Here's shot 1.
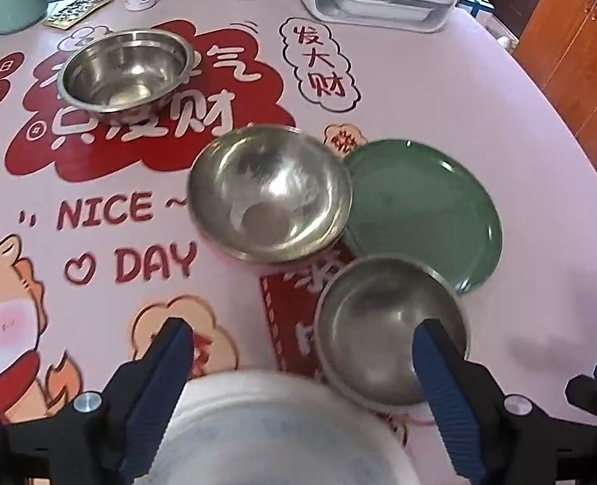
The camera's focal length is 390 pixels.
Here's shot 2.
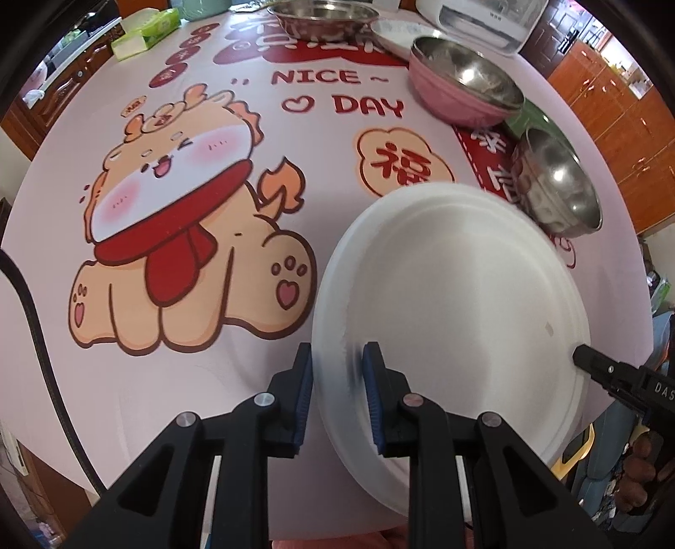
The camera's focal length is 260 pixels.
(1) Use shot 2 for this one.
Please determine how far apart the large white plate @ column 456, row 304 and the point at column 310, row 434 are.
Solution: It comes to 12.1 cm.
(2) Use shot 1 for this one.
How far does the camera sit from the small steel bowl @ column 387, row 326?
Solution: Roughly 27.7 cm from the viewpoint.
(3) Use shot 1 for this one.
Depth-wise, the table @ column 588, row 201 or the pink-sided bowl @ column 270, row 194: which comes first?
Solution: It looks like the pink-sided bowl is nearer.
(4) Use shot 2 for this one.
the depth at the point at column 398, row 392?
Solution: Roughly 8.2 cm from the viewpoint.
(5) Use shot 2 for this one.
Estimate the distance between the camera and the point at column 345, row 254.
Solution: Estimated at 13.2 cm.
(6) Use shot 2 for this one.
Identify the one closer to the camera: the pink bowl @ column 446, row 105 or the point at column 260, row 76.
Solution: The pink bowl @ column 446, row 105 sits closer.
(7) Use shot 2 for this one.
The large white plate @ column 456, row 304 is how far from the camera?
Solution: The depth is 15.6 cm.
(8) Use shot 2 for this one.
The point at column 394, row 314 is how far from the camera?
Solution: It's roughly 14.4 cm from the lens.
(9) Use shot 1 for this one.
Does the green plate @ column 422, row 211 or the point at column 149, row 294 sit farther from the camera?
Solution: The farther one is the green plate @ column 422, row 211.
